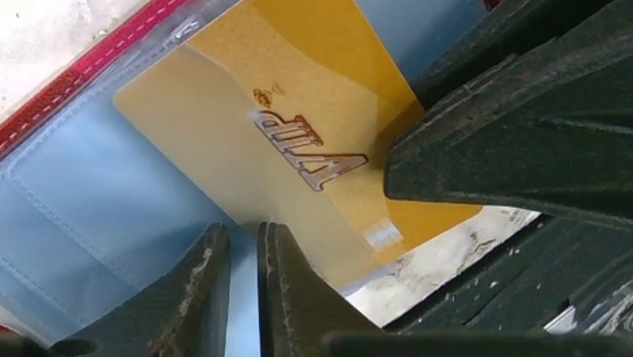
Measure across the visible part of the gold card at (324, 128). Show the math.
Actual span ≈ 5.3 cm
Edge pixels: (215, 201), (401, 77)
Apparent span = sqrt((401 - 215)^2 + (201 - 77)^2) = 224 px
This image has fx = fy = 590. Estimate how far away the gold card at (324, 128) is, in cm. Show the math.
Distance from the camera = focal length * actual span / apparent span = 590 * 5.3 / 224 = 14.0 cm
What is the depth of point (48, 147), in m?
0.13
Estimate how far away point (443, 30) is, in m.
0.16
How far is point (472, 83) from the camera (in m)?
0.12
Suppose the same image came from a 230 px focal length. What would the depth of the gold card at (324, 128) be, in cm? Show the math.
Distance from the camera = focal length * actual span / apparent span = 230 * 5.3 / 224 = 5.4 cm
